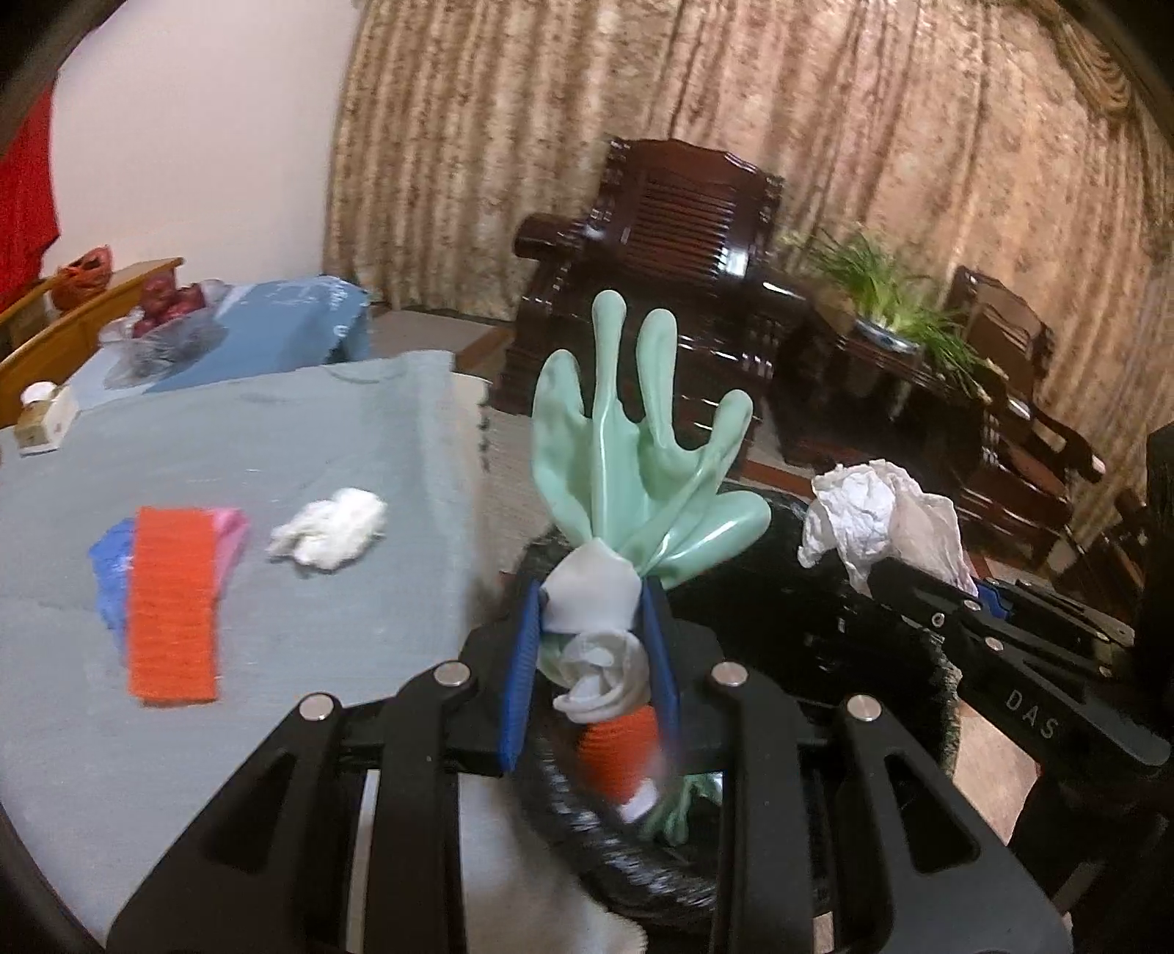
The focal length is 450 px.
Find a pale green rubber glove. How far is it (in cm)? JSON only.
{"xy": [621, 481], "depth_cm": 12.8}
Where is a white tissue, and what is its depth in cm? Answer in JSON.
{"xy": [332, 531], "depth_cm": 26.9}
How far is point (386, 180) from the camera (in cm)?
175.6
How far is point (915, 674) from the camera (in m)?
0.269
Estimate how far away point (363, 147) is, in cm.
166.1
